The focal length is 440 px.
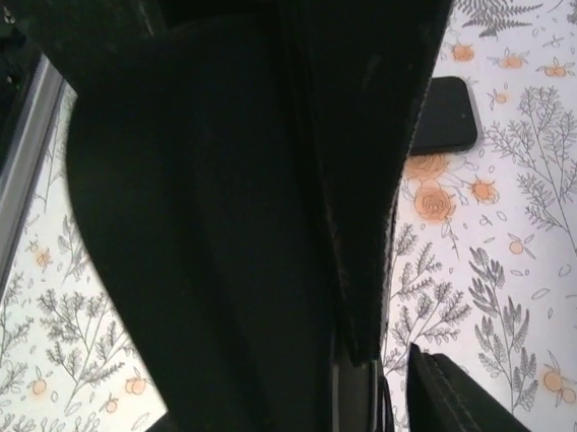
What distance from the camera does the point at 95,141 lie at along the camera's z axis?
0.123ft

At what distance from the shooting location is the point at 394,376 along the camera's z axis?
0.27 m

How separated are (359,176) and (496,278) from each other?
265 millimetres

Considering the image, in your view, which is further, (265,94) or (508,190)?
(508,190)

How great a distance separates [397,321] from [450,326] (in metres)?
0.03

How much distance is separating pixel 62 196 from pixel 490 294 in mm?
340

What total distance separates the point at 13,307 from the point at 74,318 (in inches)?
2.00

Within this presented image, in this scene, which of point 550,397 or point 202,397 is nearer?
point 202,397

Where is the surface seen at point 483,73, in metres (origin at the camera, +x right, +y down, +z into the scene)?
(0.166, -0.121, 0.358)

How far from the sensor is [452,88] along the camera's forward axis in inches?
13.63

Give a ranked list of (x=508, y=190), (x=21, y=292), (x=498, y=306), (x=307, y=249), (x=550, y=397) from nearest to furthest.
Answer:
1. (x=307, y=249)
2. (x=550, y=397)
3. (x=498, y=306)
4. (x=508, y=190)
5. (x=21, y=292)

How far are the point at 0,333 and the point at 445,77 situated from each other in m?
0.39

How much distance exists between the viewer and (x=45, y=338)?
0.32 meters

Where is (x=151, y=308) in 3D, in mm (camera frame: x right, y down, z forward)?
(-12, 9, 41)

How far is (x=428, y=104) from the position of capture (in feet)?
1.12

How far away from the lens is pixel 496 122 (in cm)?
33.5

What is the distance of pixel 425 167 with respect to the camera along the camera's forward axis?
328mm

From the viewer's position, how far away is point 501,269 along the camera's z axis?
28.4cm

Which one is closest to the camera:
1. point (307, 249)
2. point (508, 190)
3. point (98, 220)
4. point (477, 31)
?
point (98, 220)

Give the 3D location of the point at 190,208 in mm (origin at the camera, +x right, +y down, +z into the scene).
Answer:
(-8, -1, 38)

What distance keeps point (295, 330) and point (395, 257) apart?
0.843 ft

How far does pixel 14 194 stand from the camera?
381 mm

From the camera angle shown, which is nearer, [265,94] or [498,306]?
[265,94]
